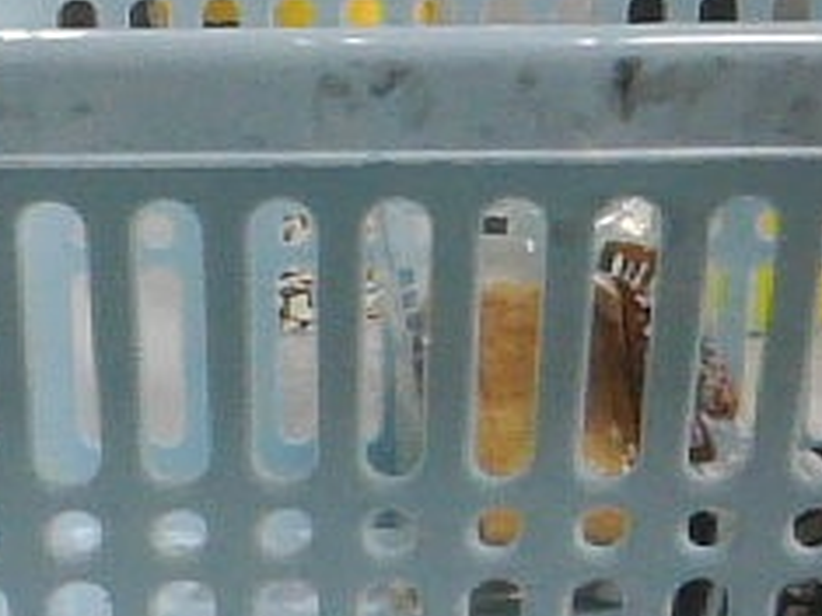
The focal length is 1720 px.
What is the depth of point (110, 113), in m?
0.26
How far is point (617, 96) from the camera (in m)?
0.25
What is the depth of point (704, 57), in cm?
25.3
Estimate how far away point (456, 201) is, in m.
0.28
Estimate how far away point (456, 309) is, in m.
0.29
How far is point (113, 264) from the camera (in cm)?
28.6
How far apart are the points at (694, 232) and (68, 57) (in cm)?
10.5
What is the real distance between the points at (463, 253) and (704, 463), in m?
0.06
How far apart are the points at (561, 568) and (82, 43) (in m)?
0.13
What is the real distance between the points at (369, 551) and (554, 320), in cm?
5.5
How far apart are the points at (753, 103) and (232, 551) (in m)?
0.12
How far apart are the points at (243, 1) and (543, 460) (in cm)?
20.8
